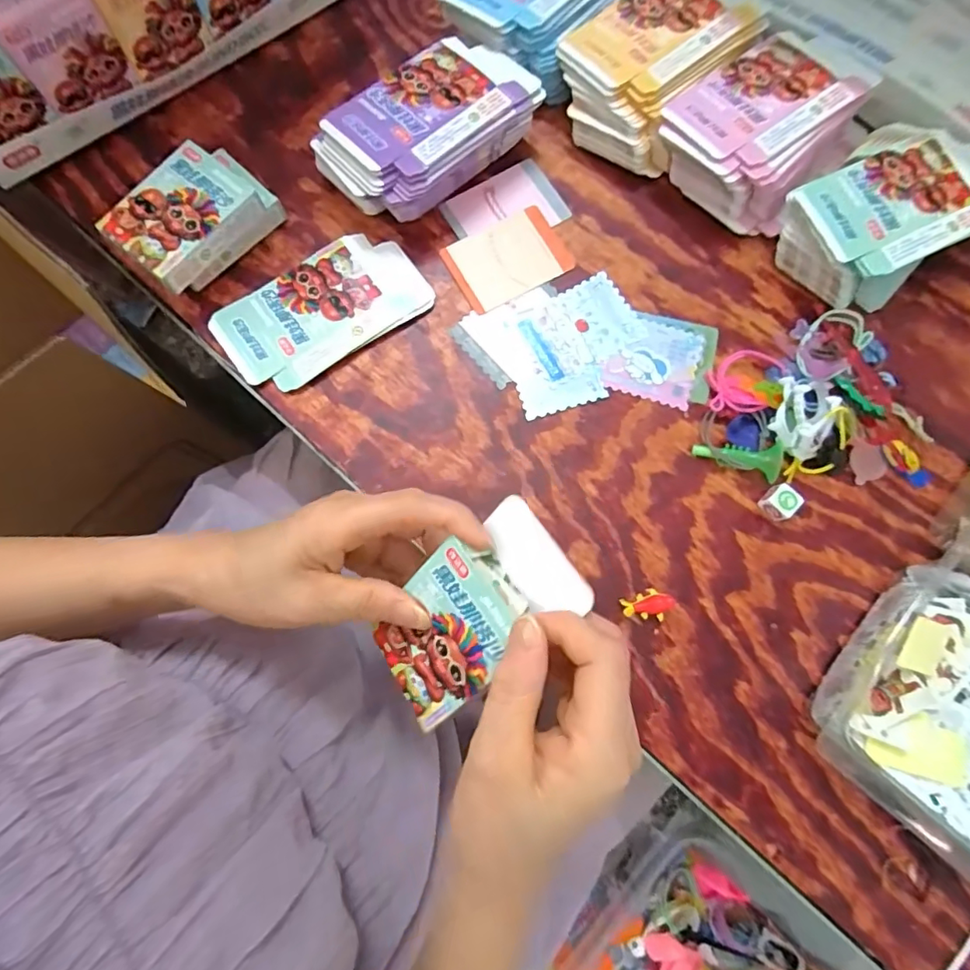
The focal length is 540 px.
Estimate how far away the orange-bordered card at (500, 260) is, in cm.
41.8
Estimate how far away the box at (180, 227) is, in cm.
39.6
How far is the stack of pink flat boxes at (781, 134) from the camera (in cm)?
41.8
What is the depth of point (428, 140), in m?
0.388
